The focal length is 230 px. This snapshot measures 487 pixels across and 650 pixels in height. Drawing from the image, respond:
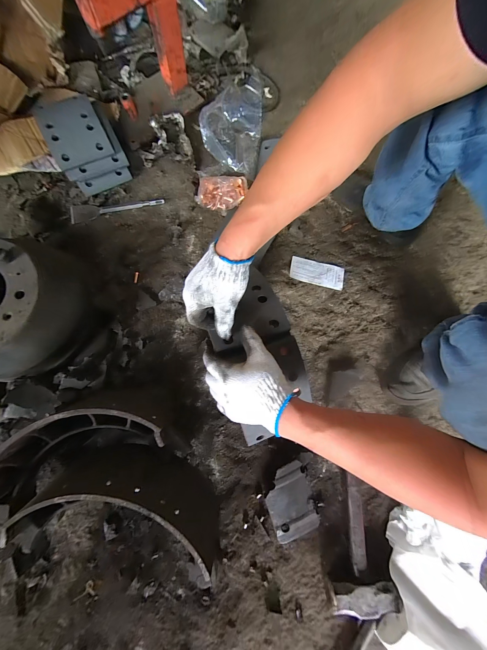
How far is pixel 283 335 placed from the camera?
39.2 cm

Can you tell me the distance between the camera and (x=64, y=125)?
0.56 m

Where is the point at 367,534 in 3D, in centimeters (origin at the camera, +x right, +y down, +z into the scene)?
(25.3, 42.5, 47.5)

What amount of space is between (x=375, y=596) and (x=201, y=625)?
0.32 m

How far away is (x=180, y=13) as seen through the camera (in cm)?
74.0

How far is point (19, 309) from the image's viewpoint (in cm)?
42.2

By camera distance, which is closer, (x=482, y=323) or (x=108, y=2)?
(x=482, y=323)

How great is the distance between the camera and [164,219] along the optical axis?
2.067ft

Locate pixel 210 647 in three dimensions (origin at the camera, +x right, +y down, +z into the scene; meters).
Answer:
(-0.060, 0.585, 0.424)

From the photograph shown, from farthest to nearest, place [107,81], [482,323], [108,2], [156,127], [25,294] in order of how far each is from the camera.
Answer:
1. [107,81]
2. [156,127]
3. [108,2]
4. [25,294]
5. [482,323]

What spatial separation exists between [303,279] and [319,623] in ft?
2.27

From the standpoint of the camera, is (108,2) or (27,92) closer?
(108,2)

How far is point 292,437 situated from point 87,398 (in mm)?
433

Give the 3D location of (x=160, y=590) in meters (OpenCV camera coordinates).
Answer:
(-0.154, 0.496, 0.438)

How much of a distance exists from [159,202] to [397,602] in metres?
0.98

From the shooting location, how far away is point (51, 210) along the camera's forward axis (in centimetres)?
61.7

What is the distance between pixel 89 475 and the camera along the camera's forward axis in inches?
15.17

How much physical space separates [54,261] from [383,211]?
2.419 feet

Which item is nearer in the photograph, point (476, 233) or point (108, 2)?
point (108, 2)

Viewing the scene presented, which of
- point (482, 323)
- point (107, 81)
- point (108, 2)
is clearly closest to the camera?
point (482, 323)

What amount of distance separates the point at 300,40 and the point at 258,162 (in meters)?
0.54

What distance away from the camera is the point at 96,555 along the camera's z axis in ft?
1.47

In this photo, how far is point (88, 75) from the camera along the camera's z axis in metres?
0.68
